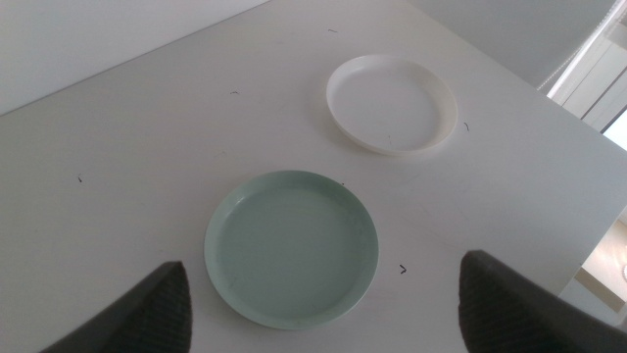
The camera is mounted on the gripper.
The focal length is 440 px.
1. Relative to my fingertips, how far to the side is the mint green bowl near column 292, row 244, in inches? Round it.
It's 1 inch left.
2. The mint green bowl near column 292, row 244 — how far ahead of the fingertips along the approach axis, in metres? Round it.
Something like 0.36 metres.
